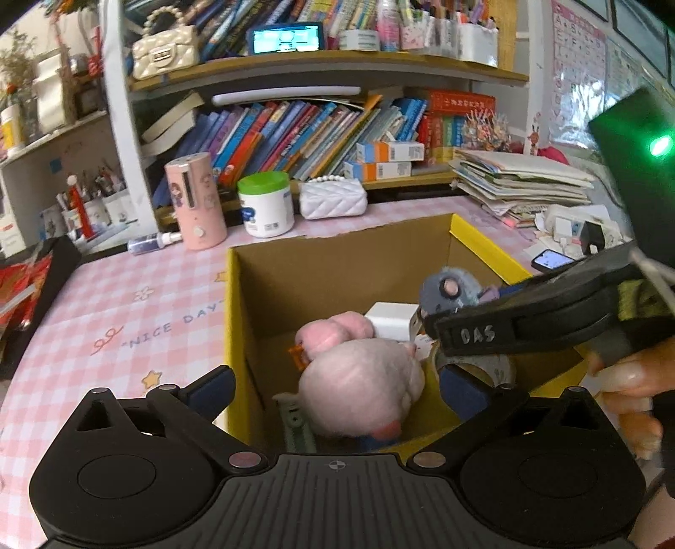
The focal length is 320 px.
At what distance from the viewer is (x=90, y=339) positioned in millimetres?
352

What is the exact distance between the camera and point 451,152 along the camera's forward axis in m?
0.760

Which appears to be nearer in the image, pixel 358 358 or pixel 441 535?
pixel 441 535

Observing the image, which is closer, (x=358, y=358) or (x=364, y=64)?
(x=358, y=358)

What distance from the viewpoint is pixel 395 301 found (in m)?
0.373

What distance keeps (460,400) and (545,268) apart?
434 millimetres

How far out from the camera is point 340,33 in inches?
18.66

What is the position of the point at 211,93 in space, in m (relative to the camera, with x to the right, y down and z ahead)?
(-0.269, -0.419, 0.533)

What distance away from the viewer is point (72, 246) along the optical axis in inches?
20.95

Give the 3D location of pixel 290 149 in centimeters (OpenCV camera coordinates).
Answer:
(-10.7, -31.3, 64.0)

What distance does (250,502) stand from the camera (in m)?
0.046

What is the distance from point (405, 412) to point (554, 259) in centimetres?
41.5

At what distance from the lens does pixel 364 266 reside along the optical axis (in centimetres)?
33.2

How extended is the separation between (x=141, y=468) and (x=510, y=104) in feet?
3.244

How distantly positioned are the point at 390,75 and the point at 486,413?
83.7 centimetres

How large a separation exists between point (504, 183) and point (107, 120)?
1.010m

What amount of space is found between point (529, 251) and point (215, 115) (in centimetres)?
67.5

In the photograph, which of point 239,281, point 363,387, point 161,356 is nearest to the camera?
point 363,387

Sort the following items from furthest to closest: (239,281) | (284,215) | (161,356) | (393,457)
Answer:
(284,215), (161,356), (239,281), (393,457)

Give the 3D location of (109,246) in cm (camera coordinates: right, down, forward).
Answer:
(-53.9, -10.6, 59.3)

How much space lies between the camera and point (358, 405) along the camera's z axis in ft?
0.649

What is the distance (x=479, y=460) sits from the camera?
5.6cm

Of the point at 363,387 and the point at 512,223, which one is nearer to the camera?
the point at 363,387
